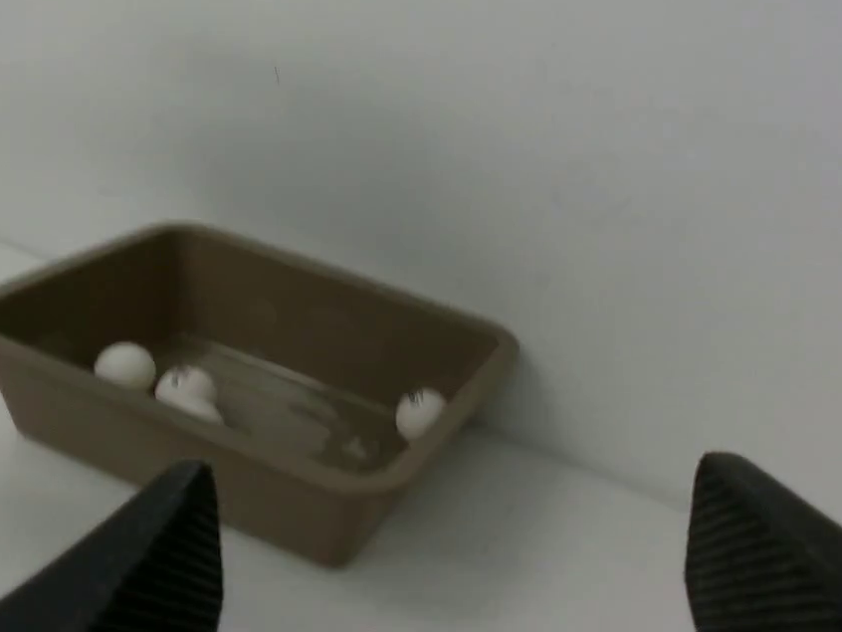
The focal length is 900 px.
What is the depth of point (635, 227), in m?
0.582
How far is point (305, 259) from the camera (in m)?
0.679
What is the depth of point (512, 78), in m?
0.580
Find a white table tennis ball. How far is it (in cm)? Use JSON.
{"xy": [126, 364], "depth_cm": 61.9}
